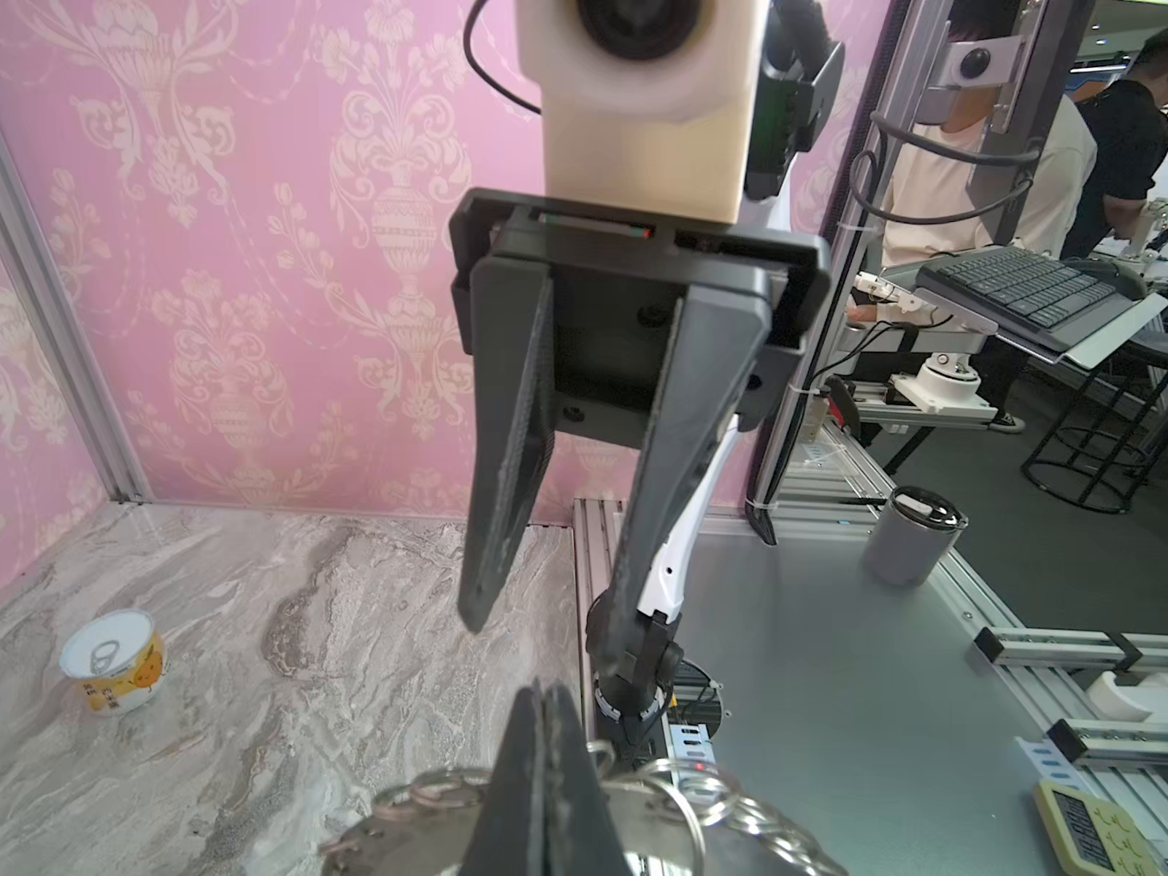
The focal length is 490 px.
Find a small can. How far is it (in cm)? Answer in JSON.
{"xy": [110, 658], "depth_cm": 48.3}
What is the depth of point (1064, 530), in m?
2.034
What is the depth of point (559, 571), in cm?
68.4
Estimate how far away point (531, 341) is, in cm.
11.7
